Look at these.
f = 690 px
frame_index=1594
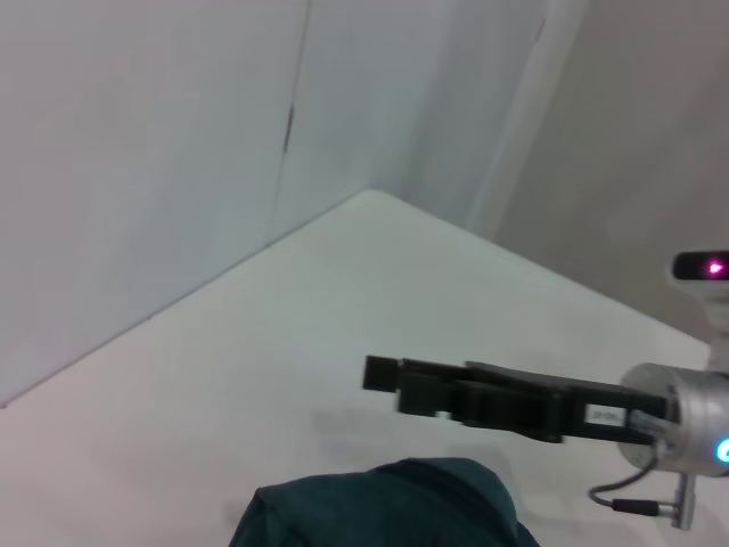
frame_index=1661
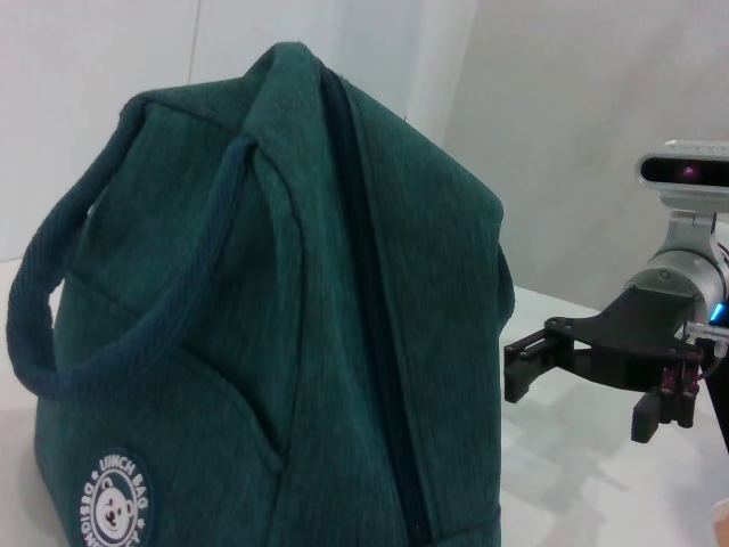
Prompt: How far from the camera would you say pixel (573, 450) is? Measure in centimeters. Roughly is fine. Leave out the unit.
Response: 46

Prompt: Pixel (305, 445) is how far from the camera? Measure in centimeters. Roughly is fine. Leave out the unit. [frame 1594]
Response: 48

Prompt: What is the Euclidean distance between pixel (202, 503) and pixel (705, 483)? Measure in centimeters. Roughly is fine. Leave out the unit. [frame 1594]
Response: 38

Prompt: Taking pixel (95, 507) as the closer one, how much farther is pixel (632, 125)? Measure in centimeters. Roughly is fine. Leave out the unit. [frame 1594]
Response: 83

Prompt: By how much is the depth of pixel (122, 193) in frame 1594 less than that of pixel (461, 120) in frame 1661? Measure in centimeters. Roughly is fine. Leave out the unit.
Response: 100

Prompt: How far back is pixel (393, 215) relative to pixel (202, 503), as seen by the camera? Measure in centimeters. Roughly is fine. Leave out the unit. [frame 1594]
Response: 35

